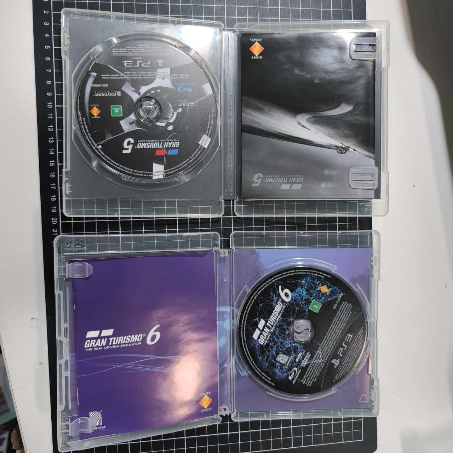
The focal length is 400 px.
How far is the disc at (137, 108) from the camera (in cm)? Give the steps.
Endpoints: (145, 33), (145, 183)
True size ≈ 12.9 cm
Apparent size = 183 − 33 = 150 px
Distance = focal length × true size ÷ apparent size = 400 × 12.9 ÷ 150 = 34.4 cm
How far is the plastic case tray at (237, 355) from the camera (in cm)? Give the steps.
Endpoints: (57, 343), (375, 338)
True size ≈ 28.1 cm
Apparent size = √((375 − 57)² + (343 − 338)²) = 318 px
Distance = focal length × true size ÷ apparent size = 400 × 28.1 ÷ 318 = 35.3 cm
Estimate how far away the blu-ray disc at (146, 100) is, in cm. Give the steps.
Endpoints: (147, 33), (147, 183)
True size ≈ 12.9 cm
Apparent size = 183 − 33 = 150 px
Distance = focal length × true size ÷ apparent size = 400 × 12.9 ÷ 150 = 34.4 cm
